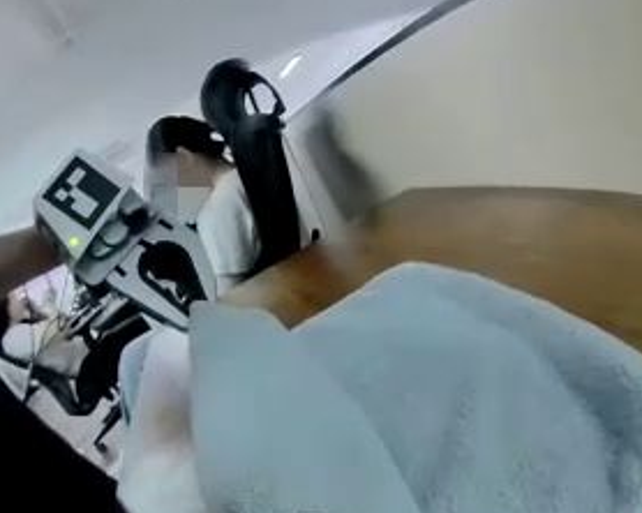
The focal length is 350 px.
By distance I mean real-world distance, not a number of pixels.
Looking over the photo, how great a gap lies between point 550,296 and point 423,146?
17.56 inches

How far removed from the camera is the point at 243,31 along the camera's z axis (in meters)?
3.612

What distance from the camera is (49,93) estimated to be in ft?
9.828

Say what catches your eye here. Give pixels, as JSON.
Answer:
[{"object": "towel", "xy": [488, 403]}]

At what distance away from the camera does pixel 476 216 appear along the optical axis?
44.5 cm

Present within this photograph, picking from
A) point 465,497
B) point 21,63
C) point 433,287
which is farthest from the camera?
point 21,63

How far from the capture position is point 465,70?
472 mm

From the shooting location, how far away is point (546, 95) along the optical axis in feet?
1.258

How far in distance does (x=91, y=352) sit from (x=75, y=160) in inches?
58.62

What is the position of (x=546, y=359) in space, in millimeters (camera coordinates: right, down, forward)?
(132, 52, 182)

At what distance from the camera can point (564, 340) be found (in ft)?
0.596

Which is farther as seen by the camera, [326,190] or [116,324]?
[116,324]

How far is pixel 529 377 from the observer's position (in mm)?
176

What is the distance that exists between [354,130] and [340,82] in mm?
109

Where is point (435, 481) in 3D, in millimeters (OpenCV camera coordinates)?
(56, 99, 135)

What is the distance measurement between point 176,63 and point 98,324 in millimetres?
3142

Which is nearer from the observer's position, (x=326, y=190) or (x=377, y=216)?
(x=377, y=216)

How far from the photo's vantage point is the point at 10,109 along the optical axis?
2.848m
